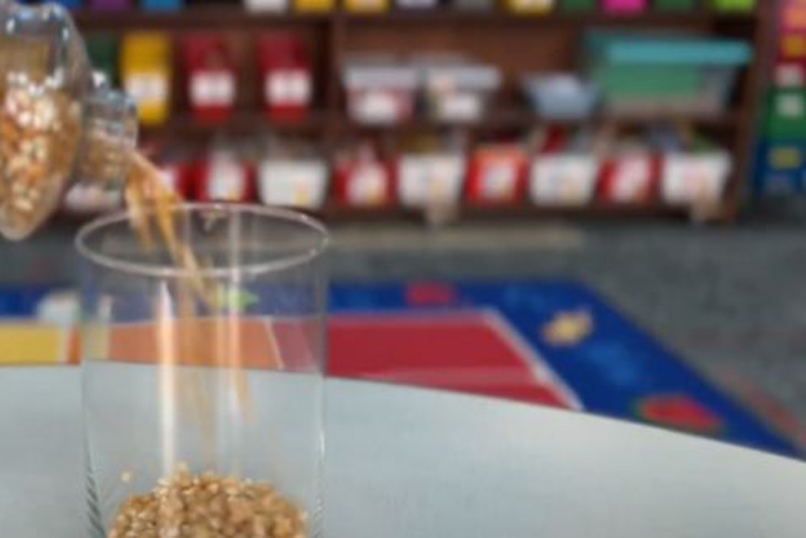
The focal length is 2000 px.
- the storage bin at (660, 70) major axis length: 0.37m
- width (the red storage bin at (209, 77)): 0.12m
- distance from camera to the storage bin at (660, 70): 4.80m
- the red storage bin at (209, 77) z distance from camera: 4.71m
